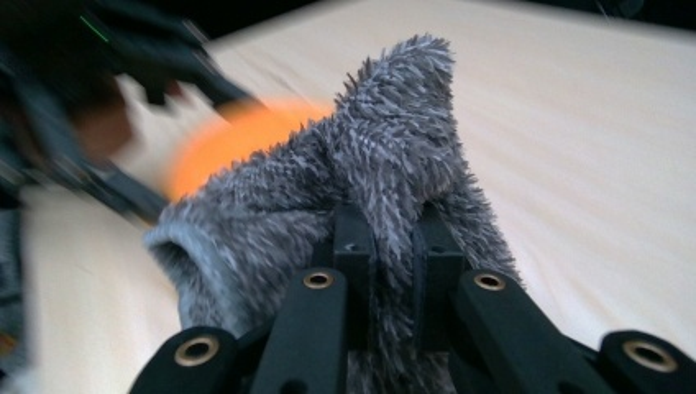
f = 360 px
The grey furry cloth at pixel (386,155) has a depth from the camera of 87 mm.
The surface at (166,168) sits 325 mm from the camera.
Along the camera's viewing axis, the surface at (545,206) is 234 mm out.
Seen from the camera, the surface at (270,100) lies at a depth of 396 mm.
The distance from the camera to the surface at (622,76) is 336 mm.
